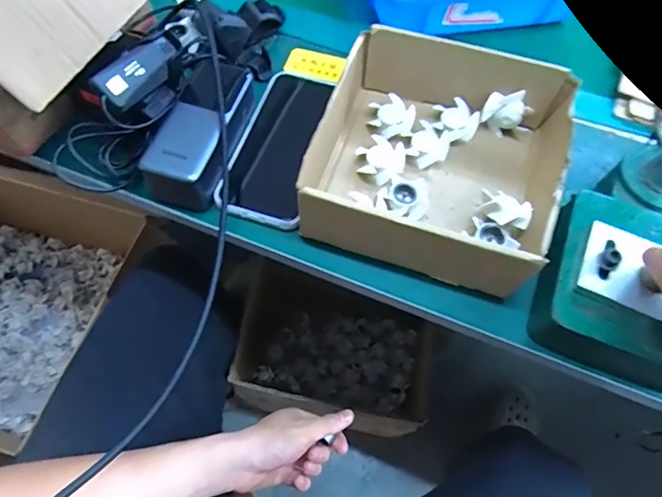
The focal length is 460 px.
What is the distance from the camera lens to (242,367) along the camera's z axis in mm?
1037

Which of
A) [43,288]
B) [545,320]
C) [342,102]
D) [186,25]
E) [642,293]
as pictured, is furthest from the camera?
[43,288]

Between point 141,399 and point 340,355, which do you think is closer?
point 141,399

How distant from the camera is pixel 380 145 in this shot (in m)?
0.426

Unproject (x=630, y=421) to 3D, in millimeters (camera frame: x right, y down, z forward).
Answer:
(669, 385, 1031)

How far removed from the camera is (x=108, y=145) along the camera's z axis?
406 millimetres

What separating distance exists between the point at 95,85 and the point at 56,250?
2.808ft

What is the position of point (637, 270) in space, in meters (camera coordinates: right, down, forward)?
(0.224, 0.016, 0.337)

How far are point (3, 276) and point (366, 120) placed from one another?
0.968 m

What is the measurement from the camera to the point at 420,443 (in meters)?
1.102

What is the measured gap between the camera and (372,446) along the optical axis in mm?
1143

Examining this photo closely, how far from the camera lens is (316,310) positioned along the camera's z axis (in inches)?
41.65

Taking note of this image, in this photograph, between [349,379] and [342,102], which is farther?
[349,379]

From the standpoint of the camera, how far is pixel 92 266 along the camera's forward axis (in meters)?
1.026

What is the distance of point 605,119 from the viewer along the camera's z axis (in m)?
0.463

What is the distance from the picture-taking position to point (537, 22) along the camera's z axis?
517 mm

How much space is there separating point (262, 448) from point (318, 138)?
30.1cm

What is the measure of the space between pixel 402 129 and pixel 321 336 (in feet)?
2.373

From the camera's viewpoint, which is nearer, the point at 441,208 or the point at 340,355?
the point at 441,208

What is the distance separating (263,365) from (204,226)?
2.286ft

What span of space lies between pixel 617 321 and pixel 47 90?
1.469ft

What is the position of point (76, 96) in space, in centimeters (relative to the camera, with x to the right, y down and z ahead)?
(-23.2, -13.9, 42.1)

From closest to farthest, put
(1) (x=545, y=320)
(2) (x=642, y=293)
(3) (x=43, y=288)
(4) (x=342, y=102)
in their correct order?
1. (2) (x=642, y=293)
2. (1) (x=545, y=320)
3. (4) (x=342, y=102)
4. (3) (x=43, y=288)
